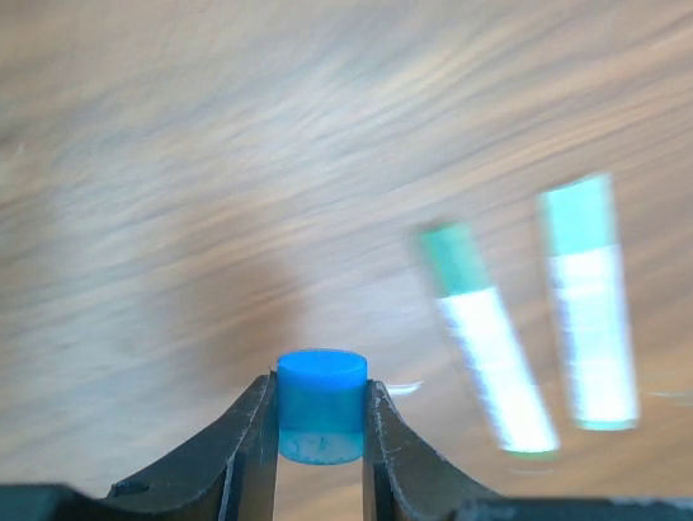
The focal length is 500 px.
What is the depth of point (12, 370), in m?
0.184
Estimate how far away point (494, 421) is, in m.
0.238
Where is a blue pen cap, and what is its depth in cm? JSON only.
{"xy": [321, 383], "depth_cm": 13.5}
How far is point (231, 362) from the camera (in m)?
0.203
